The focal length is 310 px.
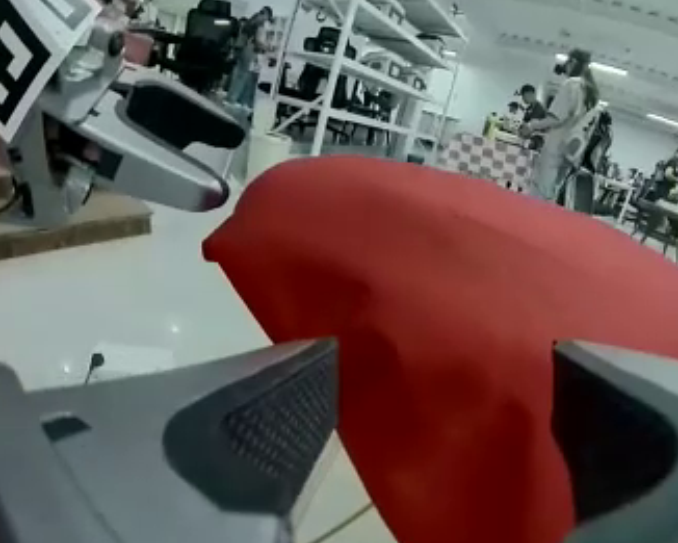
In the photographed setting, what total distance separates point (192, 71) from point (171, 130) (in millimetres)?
3198

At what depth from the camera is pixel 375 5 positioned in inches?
73.73

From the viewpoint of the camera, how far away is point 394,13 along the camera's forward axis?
6.360ft

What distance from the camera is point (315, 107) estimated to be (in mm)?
2083

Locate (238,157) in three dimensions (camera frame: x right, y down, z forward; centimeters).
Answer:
(-80.8, -83.0, 234.5)

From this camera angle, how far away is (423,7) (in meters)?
2.109

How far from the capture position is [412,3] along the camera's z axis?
2087 mm

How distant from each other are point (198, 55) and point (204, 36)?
194 millimetres

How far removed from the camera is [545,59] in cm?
357.0

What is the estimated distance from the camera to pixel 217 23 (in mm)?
2485

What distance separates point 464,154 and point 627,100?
451.2cm

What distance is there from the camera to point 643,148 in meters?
3.396

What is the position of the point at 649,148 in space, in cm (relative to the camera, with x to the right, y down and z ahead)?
(528.1, -181.1, 332.1)

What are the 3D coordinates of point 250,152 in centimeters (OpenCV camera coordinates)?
(-67.6, -82.1, 221.6)

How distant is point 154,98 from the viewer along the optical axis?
20.6cm
